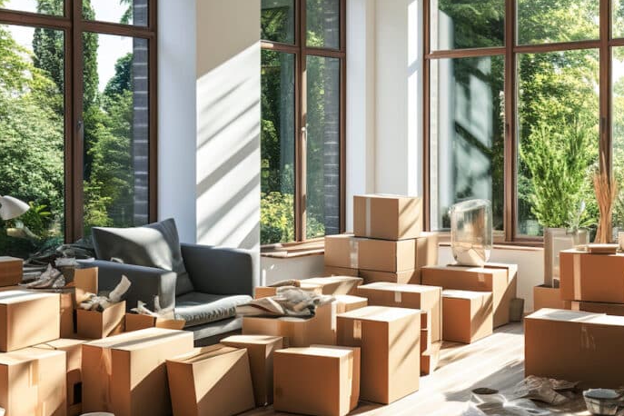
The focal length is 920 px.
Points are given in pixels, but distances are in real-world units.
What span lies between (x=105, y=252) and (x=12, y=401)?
159 centimetres

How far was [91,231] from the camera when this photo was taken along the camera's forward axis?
20.3ft

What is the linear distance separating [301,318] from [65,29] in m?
2.51

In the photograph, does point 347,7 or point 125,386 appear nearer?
point 125,386

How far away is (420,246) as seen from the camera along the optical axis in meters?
7.03

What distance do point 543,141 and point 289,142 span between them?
214 centimetres

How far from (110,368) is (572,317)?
267 cm

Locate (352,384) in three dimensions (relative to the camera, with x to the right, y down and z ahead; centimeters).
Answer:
(22, 93, 483)

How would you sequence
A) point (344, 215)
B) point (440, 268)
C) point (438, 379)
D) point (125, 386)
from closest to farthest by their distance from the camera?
1. point (125, 386)
2. point (438, 379)
3. point (440, 268)
4. point (344, 215)

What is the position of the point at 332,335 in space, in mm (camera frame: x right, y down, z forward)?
(118, 716, 5168)

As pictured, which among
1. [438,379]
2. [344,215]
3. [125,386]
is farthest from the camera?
[344,215]

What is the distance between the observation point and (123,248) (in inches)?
223

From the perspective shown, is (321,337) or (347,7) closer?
(321,337)

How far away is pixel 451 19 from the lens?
8271mm

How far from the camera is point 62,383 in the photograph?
4.42 m

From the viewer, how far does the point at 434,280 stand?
6938 mm

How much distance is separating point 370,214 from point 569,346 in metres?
2.04

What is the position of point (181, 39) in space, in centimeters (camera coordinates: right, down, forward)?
(-92, -119, 659)

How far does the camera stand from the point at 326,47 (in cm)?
809

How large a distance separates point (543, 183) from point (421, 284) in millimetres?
1414

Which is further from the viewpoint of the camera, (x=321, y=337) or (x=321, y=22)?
(x=321, y=22)

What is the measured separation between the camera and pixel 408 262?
685 cm

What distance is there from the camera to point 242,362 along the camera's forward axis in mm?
4824
